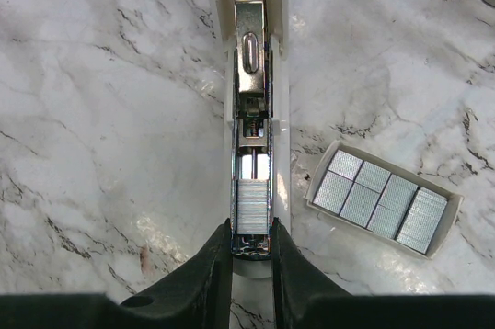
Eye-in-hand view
Determine the physical width of the silvery staple strip. Answer in a sentence.
The real-world width of the silvery staple strip is close to 12mm.
What's the distance between the silvery staple strip at [253, 206] and the open staple tray at [385, 196]? Answer in a sentence.
The straight-line distance between the silvery staple strip and the open staple tray is 58mm.
What would the silvery staple strip measure tip to tip? Answer in a sentence.
The estimate for the length of the silvery staple strip is 21mm.
